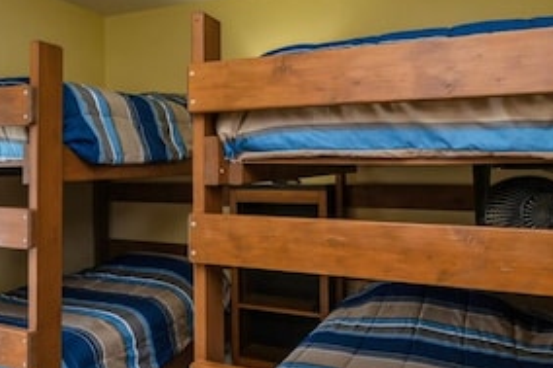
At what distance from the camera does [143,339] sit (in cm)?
264

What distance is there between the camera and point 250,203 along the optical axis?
3.52 m

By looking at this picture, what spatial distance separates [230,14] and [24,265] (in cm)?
216

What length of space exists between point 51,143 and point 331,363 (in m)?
1.20

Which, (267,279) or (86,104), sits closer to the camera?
(86,104)

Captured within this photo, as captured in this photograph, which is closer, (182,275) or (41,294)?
(41,294)

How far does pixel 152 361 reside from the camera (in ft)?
8.88

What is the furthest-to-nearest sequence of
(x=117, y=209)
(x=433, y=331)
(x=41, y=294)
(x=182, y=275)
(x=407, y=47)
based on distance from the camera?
(x=117, y=209), (x=182, y=275), (x=433, y=331), (x=41, y=294), (x=407, y=47)

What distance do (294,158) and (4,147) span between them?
1.06m

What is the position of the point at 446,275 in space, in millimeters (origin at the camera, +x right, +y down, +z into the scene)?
(353, 197, 1372)

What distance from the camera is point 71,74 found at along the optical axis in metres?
3.79

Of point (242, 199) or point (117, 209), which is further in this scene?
point (117, 209)

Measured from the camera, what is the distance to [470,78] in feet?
4.36

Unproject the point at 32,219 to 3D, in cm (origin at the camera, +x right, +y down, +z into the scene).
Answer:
(-84, 12, 181)

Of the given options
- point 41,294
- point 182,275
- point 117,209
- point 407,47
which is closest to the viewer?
point 407,47

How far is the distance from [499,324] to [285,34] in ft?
6.84

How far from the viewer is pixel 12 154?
73.4 inches

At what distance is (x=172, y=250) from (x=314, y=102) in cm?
283

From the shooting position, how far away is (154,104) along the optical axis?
263cm

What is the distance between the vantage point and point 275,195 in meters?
3.36

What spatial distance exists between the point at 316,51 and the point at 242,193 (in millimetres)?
2017

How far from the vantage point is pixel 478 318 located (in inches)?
103

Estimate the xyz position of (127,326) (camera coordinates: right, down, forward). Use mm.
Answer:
(-702, 666, 2577)
